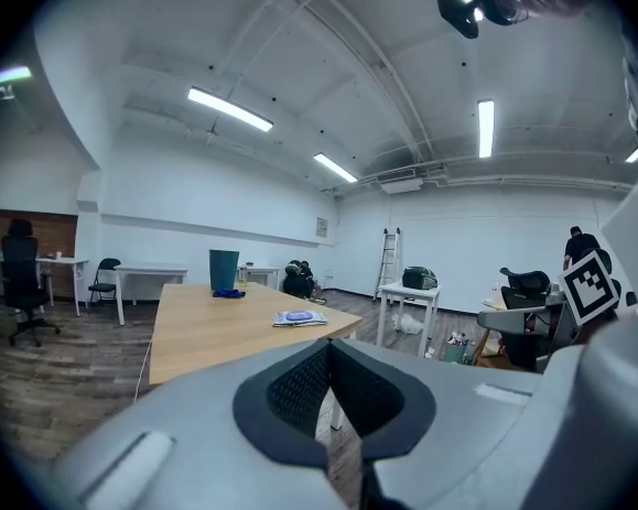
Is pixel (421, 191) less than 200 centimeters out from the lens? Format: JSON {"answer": false}
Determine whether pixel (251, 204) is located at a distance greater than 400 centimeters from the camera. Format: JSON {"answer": false}
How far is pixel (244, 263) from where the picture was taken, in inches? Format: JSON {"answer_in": 134.2}
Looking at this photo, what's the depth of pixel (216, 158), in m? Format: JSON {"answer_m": 2.725}
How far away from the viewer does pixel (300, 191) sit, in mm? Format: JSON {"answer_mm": 4290}
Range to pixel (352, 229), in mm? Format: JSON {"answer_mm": 4968}
